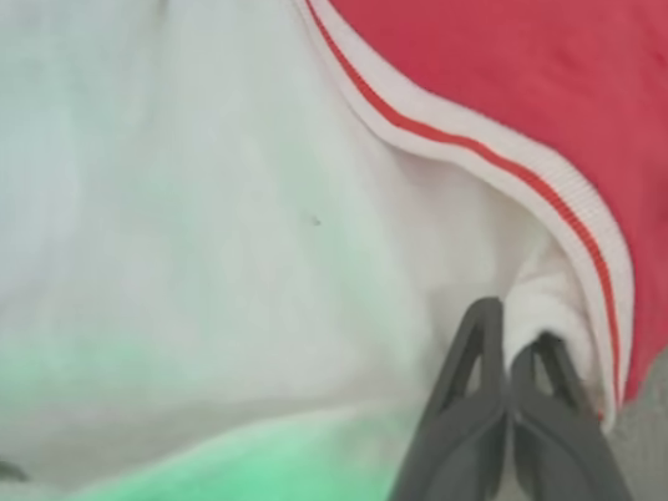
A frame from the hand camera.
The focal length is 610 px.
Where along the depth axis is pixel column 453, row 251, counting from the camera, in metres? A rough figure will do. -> That's 0.13 metres.
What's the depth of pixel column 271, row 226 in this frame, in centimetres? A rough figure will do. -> Roughly 13 centimetres.
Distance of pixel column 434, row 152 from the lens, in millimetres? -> The camera is 133 millimetres from pixel column 434, row 152.
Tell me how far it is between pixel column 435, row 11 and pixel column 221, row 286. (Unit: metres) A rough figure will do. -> I'd say 0.10 metres.
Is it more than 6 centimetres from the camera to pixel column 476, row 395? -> yep
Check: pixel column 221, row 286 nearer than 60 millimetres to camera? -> nope
